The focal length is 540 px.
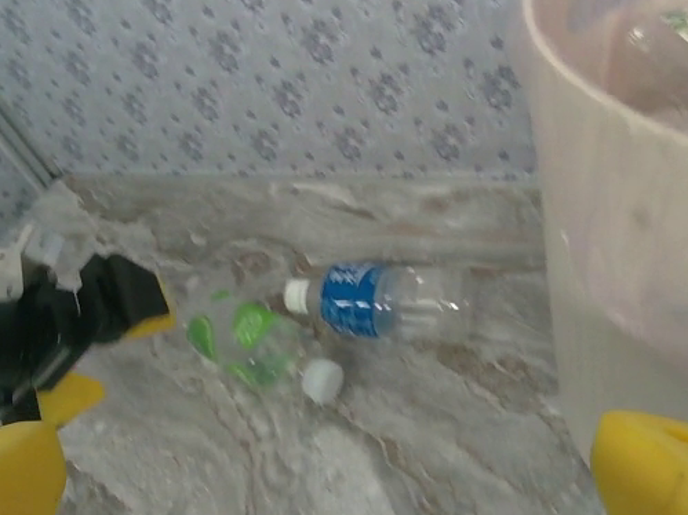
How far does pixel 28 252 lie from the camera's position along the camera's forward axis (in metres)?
0.365

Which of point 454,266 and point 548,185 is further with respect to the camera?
point 454,266

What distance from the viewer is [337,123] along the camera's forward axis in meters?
0.611

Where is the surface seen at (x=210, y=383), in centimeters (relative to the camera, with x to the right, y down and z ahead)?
(-12.2, 11.5, 49.0)

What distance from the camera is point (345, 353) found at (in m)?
0.477

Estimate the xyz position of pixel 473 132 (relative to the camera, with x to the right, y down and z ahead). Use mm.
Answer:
(135, -131, 565)

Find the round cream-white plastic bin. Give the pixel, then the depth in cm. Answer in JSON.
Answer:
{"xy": [651, 226], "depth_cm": 16.0}

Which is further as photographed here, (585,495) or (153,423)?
(153,423)

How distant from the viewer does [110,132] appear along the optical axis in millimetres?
748

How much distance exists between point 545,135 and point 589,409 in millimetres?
177

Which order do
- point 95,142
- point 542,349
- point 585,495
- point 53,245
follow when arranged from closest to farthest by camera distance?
point 585,495, point 53,245, point 542,349, point 95,142

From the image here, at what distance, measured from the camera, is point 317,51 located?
0.548 meters

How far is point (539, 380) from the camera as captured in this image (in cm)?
41.8

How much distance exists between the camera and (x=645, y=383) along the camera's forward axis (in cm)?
22.0

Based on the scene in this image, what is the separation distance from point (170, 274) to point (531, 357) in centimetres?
38.9

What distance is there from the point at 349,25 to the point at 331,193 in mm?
190

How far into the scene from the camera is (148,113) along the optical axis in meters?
0.695

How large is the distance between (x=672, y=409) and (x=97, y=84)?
0.710 m
